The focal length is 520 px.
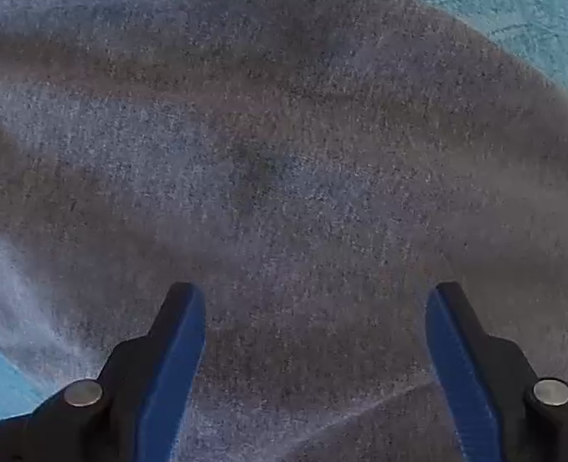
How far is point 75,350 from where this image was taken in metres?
0.136

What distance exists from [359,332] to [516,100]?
0.346ft

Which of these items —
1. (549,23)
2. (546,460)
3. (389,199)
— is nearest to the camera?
(546,460)

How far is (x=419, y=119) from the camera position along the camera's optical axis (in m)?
0.174

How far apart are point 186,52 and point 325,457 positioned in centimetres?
13.6

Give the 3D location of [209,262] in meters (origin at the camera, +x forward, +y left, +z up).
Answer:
(0.150, 0.022, -0.010)

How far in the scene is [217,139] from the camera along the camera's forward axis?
151mm

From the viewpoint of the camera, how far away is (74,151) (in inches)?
5.52

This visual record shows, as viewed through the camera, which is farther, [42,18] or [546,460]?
[42,18]

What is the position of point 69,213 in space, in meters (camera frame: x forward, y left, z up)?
(0.139, 0.062, 0.004)

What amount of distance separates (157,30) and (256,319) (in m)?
0.093

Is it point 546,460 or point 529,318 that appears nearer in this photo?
point 546,460

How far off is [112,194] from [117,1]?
0.058 meters

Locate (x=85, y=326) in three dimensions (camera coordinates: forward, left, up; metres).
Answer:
(0.135, 0.055, -0.028)

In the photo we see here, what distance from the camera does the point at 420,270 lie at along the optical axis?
0.550ft

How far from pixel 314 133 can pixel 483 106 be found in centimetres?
6.9

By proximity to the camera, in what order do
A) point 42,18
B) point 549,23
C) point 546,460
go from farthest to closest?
point 549,23 > point 42,18 > point 546,460

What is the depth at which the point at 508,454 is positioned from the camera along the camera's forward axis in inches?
2.68

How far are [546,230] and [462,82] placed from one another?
0.219 feet

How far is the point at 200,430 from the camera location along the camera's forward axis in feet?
0.464

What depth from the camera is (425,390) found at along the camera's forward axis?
0.536ft

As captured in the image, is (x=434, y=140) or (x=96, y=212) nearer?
(x=96, y=212)

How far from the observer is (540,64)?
210 mm
